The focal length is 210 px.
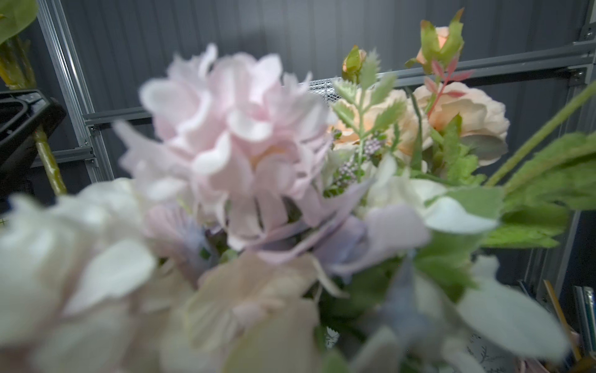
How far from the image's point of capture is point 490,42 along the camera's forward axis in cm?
39.4

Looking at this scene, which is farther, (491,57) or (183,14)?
(183,14)

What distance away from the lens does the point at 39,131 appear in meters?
0.158

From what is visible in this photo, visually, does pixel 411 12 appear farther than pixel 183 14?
No

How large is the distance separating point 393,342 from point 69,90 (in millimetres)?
920

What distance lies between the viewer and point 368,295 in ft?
0.220

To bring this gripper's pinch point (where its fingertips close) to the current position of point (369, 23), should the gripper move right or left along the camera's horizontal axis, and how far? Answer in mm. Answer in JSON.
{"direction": "right", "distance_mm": 171}

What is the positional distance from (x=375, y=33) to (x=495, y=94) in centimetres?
26.6

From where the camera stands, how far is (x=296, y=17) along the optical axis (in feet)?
1.502

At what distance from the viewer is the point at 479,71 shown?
0.394 metres

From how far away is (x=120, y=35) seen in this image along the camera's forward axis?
56.9 centimetres

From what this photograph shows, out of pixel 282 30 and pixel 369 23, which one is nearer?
pixel 369 23

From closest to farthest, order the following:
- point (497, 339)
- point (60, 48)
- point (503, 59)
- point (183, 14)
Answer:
point (497, 339) < point (503, 59) < point (183, 14) < point (60, 48)

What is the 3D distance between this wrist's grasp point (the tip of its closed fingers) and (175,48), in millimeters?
649

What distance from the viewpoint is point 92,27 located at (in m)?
0.582

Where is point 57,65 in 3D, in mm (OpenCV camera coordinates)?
(-655, -311, 595)

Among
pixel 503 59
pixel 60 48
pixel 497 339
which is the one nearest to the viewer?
pixel 497 339

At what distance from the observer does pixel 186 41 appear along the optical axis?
1.738 ft

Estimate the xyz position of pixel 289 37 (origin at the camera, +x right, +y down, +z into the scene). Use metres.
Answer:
(0.005, -0.305, 0.472)

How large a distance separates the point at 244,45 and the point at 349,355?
57.4 cm

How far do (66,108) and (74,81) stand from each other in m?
0.078

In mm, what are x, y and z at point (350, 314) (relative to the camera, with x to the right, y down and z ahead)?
(21, 40, 68)

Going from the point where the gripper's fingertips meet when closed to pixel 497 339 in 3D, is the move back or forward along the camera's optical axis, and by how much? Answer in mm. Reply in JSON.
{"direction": "back", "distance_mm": 36}

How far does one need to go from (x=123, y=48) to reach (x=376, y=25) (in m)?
0.655

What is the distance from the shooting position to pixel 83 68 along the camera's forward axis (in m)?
0.626

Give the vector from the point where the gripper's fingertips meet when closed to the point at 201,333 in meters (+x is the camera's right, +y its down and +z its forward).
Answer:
(-0.022, -0.011, -0.037)

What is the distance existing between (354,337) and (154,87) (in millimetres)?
92
